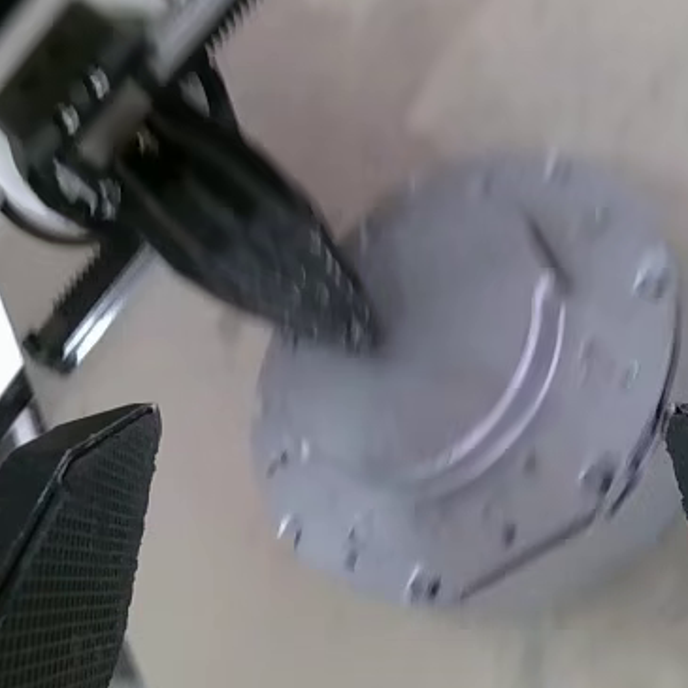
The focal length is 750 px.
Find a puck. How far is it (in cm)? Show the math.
Location: (487, 394)
Endpoints: (464, 603), (469, 162)
Size in pixels = √((469 - 464)² + (603 - 162)²) = 441 px
True size ≈ 9.1 cm
Depth = focal length · true size / size in pixels = 750 · 9.1 / 441 = 15.5 cm
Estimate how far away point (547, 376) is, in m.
0.138
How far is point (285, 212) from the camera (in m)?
0.147
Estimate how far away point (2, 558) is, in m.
0.062
